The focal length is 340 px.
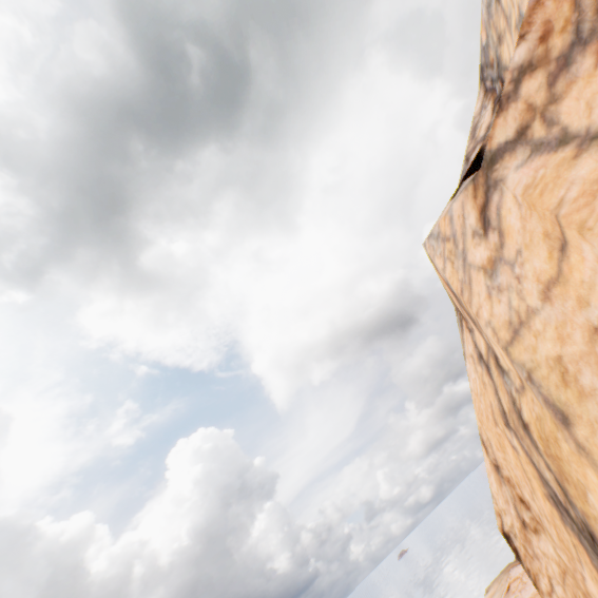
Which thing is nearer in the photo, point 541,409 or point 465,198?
point 541,409

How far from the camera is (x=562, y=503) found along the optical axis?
323 cm

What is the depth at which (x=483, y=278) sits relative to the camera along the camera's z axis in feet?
11.4

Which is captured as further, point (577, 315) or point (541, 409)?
point (541, 409)

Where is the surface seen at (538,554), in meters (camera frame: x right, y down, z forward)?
(4.04, 4.22, 5.27)

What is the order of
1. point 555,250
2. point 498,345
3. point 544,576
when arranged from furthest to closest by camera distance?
point 544,576, point 498,345, point 555,250

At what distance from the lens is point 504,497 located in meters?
6.20

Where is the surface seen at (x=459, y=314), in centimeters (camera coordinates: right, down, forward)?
(331, 34, 662)

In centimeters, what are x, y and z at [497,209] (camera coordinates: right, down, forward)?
(180, -78, 297)

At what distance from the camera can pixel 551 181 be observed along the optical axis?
2243 millimetres

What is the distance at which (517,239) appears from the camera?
271cm

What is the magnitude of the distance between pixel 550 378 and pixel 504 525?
6.37 meters

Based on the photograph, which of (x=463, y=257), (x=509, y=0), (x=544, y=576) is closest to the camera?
(x=463, y=257)

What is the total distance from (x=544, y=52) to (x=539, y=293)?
164 cm

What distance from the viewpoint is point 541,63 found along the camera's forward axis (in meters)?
2.34

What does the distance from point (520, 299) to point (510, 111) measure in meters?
1.49

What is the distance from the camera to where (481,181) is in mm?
3196

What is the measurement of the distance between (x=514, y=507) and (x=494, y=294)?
5041 millimetres

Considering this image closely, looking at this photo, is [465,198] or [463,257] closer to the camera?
[465,198]

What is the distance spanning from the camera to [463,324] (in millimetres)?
6306

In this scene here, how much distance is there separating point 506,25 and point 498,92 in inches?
43.8

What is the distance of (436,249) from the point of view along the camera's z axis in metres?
5.02

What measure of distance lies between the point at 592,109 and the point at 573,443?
2.21 m
